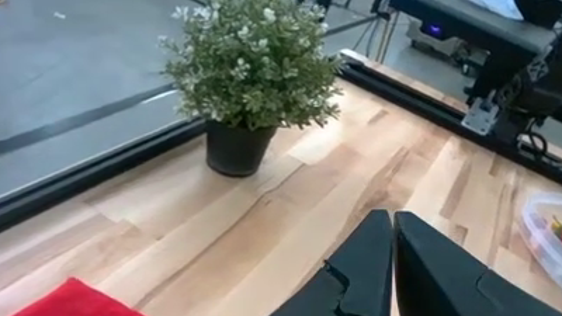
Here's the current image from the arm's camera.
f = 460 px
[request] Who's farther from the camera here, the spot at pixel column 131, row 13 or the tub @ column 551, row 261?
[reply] spot at pixel column 131, row 13
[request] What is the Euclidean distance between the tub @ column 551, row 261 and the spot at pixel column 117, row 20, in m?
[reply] 3.308
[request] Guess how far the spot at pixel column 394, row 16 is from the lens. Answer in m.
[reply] 1.296
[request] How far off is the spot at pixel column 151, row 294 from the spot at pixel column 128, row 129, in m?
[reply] 1.973
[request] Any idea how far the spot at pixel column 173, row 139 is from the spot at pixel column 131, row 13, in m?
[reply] 3.172
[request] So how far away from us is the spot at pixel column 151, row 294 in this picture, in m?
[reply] 0.406
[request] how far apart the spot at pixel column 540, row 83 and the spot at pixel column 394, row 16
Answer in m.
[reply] 0.669
